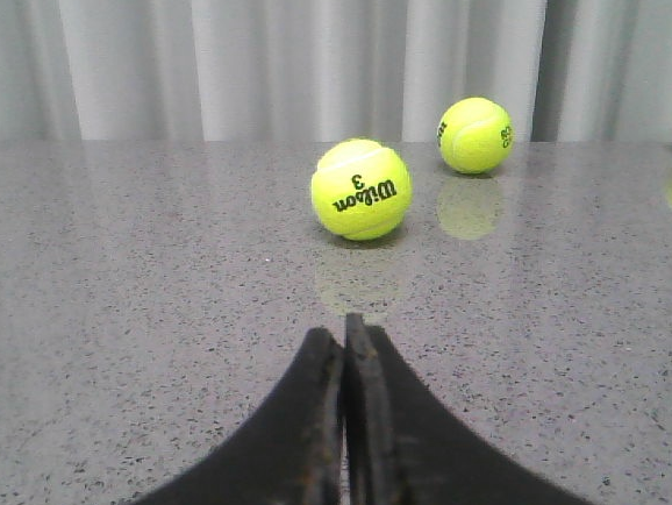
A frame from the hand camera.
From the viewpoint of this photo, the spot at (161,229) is 410 mm away.
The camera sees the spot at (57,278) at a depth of 343 mm.
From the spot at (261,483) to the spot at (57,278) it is 322 mm.
